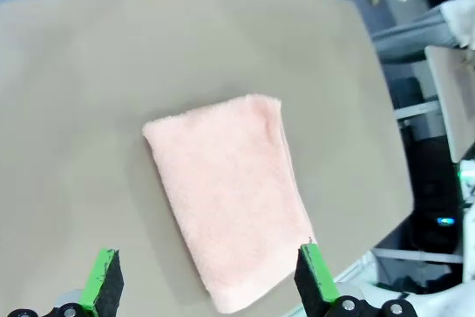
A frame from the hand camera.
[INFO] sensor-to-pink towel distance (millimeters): 400
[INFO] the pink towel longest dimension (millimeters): 258
